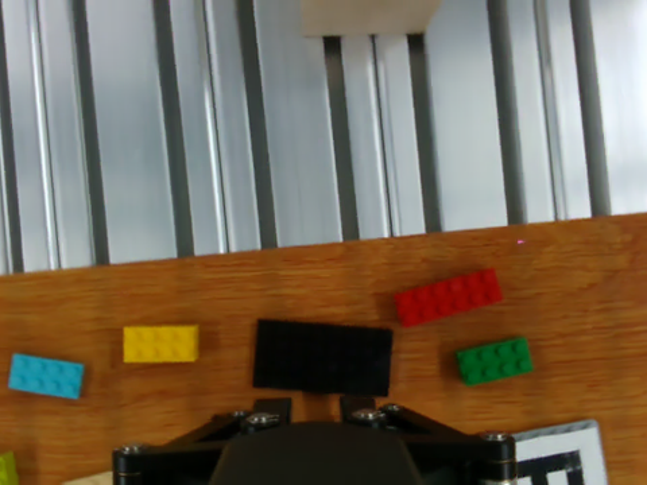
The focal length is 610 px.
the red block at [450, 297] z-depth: 28.0 centimetres
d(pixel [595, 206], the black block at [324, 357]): 15.0 centimetres
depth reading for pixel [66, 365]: 28.1 centimetres
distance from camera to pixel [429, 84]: 29.6 centimetres
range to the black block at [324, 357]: 28.3 centimetres
